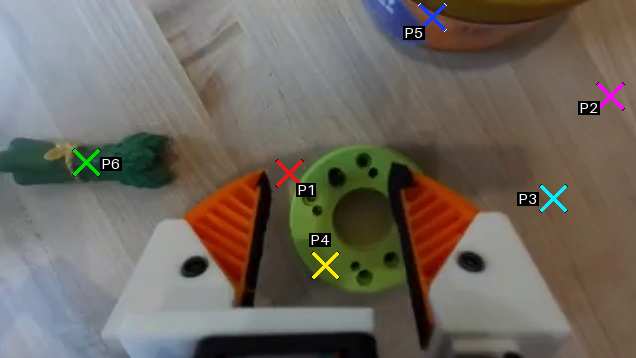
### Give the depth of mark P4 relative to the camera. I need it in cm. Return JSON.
{"result_cm": 21.8}

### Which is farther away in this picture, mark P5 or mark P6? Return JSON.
{"result": "mark P6"}

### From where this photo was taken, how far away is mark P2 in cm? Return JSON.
{"result_cm": 23.9}

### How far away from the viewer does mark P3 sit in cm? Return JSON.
{"result_cm": 23.8}

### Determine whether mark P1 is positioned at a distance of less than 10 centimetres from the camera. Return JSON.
{"result": false}

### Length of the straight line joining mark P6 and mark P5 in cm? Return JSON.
{"result_cm": 20.7}

